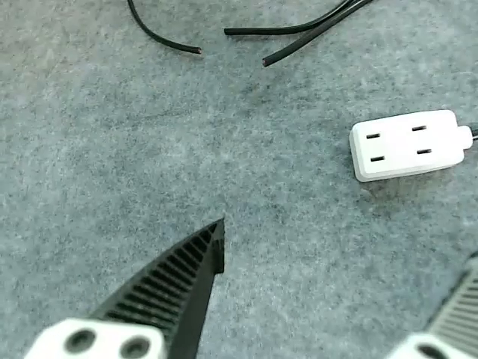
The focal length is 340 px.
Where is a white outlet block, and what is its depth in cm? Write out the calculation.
Position in the image: (408, 143)
Opposite edges: (409, 114), (419, 173)
Span in the image = √((419 - 409)² + (173 - 114)²) = 60 px
Real span ≈ 3.0 cm
Distance = focal length × real span / span in the image = 340 × 3.0 / 60 = 17.0 cm
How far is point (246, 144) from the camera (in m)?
0.211
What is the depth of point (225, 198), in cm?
20.7
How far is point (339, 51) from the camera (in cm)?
20.7
